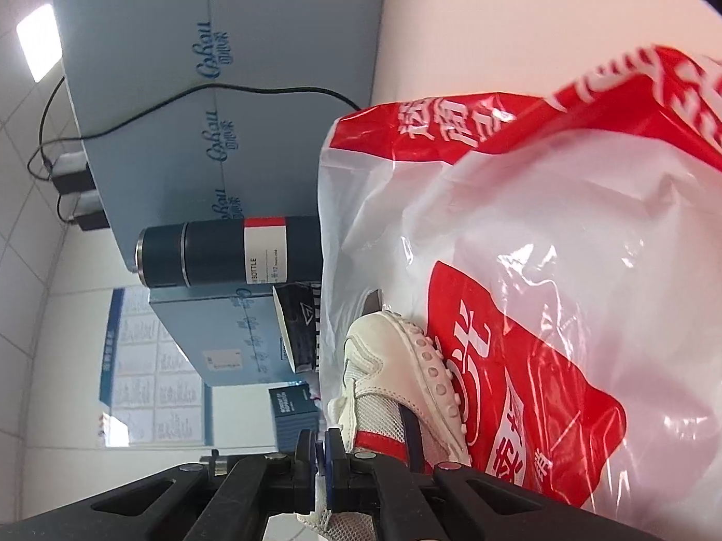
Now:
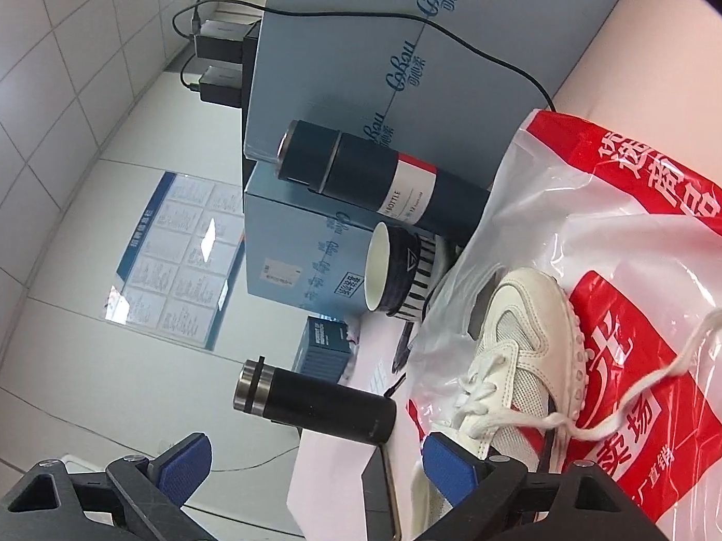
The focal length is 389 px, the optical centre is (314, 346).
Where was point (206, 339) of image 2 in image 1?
[203, 436]
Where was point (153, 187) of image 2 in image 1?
[107, 309]
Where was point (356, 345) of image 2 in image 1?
[321, 400]
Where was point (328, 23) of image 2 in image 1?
[135, 128]
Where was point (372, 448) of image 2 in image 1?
hidden
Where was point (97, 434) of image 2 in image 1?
out of view
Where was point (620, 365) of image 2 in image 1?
[485, 358]
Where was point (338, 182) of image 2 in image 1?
[199, 270]
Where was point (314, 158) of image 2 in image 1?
[168, 259]
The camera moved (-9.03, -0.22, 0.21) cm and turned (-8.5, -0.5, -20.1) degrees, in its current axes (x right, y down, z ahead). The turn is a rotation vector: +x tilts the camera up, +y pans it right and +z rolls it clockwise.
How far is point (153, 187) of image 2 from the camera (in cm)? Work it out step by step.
In image 1: (107, 309)
Lens distortion: too large to triangulate
Depth ≈ 252.6 cm
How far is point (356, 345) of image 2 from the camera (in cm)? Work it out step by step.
In image 1: (321, 400)
Lens distortion: small
With the camera's turn undone = (321, 400) rotated by (8.5, 0.5, 20.1) degrees = (315, 343)
Parallax in x = 315 - 356 = -41 px
Pixels from centre = 315 - 314 = 1 px
Depth = (focal length · move right - pixels from centre · move ahead) / parallax = (389 · (-9.03) - 1 · 0.21) / (-41) = (-3512.67 - 0.21) / (-41) = -3512.88 / (-41) = 85.7 cm
